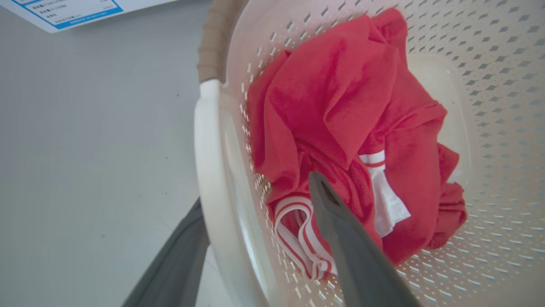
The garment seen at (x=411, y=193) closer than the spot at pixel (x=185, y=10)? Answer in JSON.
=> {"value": true}
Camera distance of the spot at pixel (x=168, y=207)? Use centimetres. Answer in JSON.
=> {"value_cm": 22.8}
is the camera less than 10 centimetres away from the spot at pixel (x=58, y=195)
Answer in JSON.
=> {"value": false}
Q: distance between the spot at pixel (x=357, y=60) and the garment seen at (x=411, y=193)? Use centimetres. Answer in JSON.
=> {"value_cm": 10.3}
